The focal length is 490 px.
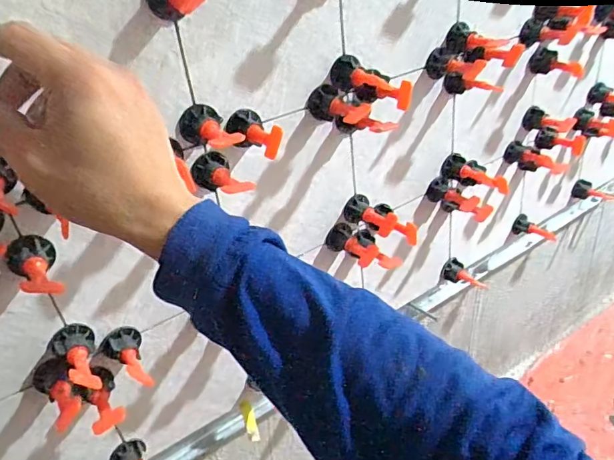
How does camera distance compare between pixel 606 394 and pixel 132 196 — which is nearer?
pixel 132 196

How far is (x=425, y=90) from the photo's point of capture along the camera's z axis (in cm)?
53.0

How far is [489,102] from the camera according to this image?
599 mm

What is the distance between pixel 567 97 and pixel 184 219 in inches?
25.26

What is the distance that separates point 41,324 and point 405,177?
390 millimetres

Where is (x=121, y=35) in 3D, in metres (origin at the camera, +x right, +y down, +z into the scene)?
(-0.128, -0.135, 0.341)

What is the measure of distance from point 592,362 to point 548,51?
0.700 m

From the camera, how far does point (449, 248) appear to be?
0.667 meters

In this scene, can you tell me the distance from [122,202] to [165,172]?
0.032 m

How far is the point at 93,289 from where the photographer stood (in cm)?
39.9

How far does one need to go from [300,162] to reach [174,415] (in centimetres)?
28.6

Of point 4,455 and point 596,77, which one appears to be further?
point 596,77

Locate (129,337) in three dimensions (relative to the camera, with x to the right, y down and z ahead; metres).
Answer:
(-0.154, 0.093, 0.425)

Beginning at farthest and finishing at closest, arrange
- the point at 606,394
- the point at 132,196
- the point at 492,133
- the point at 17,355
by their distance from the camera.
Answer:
the point at 606,394 → the point at 492,133 → the point at 17,355 → the point at 132,196

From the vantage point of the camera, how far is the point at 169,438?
50.5 cm

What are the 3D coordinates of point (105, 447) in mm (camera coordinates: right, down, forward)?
(-191, 206, 466)

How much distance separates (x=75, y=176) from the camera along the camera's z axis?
241 mm

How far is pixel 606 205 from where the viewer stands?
3.102 feet

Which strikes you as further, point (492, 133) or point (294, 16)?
point (492, 133)

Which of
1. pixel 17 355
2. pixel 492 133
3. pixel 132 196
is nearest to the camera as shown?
pixel 132 196

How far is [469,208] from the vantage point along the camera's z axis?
56.7 centimetres

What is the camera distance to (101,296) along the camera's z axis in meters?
0.405

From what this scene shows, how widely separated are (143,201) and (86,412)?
0.289 meters
